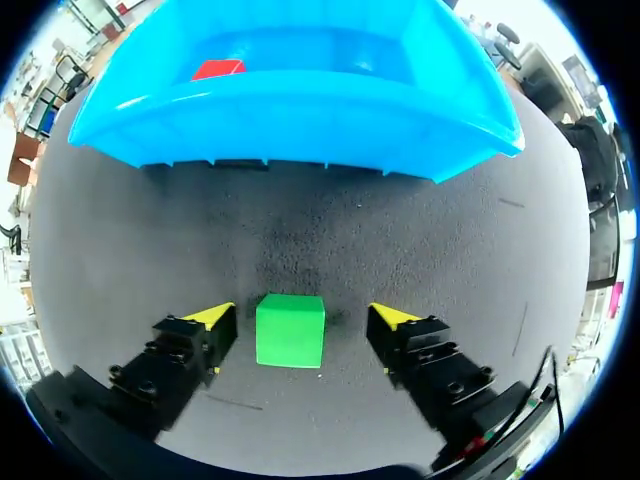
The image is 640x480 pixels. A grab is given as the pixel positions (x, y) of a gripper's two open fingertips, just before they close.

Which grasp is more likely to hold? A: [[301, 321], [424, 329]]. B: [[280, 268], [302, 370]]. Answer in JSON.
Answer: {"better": "B", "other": "finger_hits_object"}

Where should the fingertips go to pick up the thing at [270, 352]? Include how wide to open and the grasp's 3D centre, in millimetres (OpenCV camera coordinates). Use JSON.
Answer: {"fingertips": [[246, 319], [342, 325]], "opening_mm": 52, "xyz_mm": [-8, 48, 105]}

